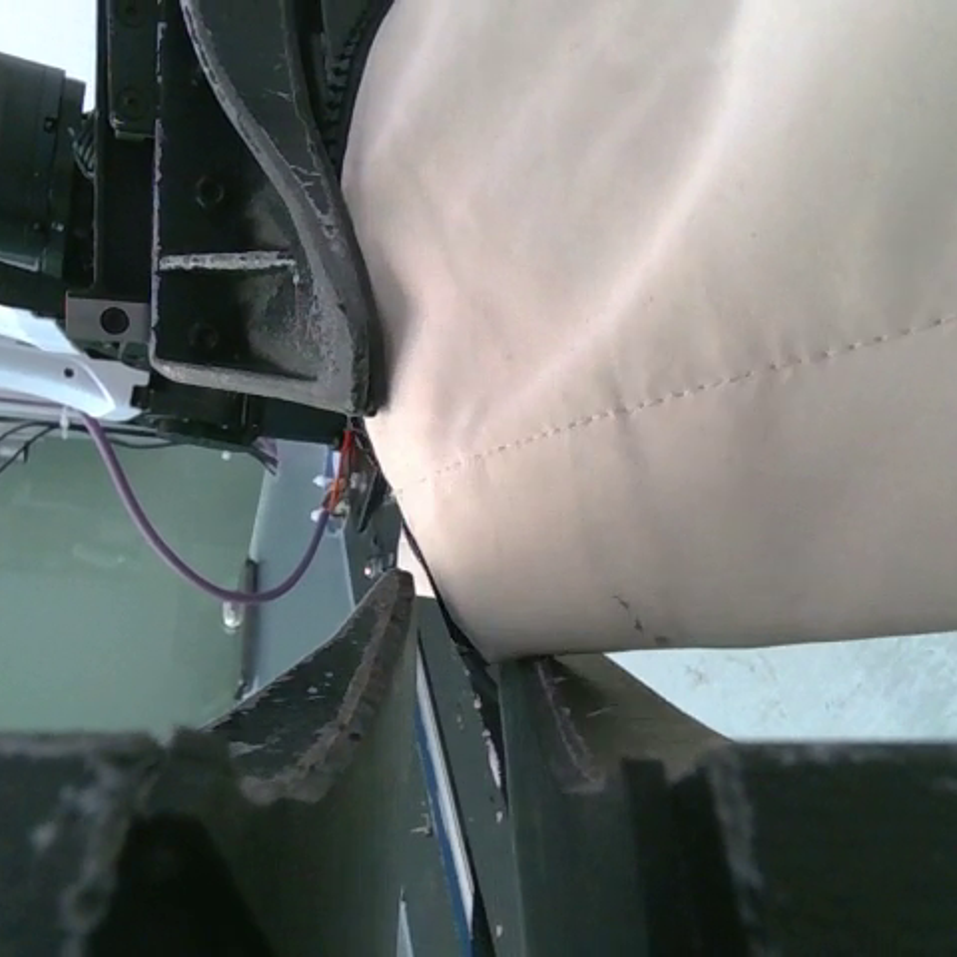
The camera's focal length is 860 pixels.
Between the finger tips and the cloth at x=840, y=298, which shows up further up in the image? The cloth at x=840, y=298.
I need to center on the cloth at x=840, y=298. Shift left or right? Right.
